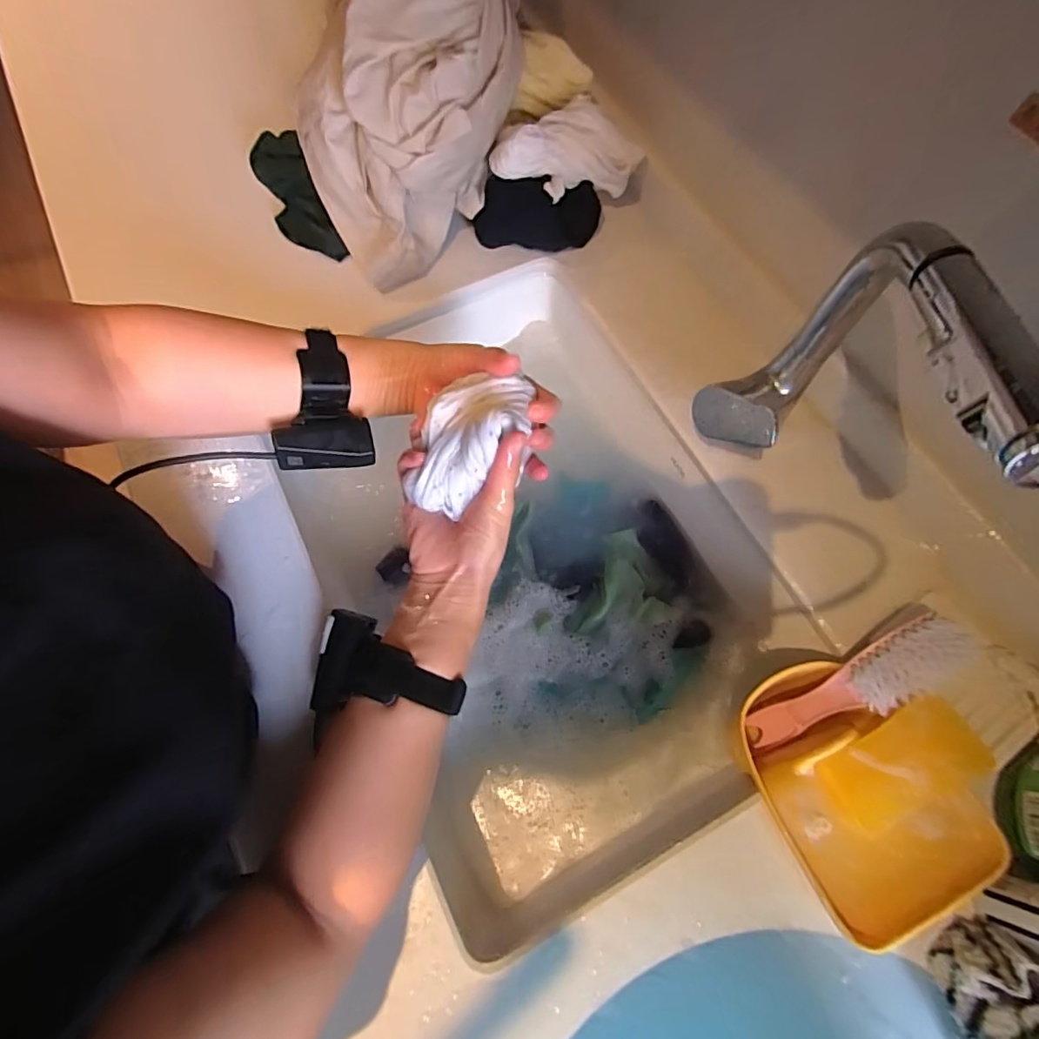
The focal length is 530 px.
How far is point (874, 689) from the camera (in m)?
0.388
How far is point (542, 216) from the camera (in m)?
0.521
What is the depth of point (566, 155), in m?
0.480
